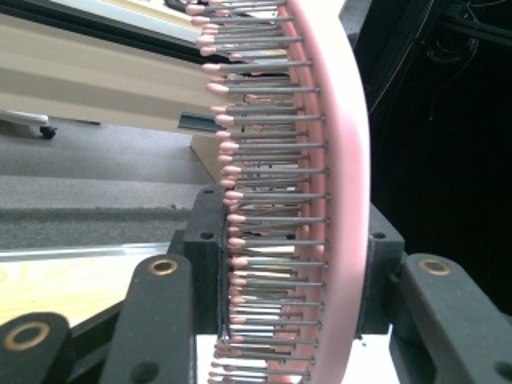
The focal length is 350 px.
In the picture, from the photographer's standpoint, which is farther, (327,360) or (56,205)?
(56,205)

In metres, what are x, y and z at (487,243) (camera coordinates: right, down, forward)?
(0.733, 0.165, 1.132)

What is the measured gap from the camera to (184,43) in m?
0.905

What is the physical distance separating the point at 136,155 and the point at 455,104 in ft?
4.612

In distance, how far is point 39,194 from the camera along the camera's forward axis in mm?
1258

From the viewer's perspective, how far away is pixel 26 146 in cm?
147.4

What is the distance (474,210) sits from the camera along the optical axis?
1.171 metres

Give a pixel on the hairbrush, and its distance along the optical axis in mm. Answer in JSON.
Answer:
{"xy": [336, 160], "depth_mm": 75}

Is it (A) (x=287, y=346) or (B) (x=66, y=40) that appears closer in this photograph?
(A) (x=287, y=346)

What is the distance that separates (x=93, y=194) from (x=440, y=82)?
139.1 cm

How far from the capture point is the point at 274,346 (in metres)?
0.091

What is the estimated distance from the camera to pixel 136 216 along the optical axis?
137.2 centimetres

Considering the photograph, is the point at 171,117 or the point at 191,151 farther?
the point at 191,151

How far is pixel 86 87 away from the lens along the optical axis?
1131mm

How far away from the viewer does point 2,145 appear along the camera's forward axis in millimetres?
1415

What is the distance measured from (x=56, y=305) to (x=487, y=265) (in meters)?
1.244

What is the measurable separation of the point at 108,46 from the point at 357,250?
4.013 ft

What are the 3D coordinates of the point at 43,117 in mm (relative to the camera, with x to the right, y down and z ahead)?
(-977, -343, 1538)
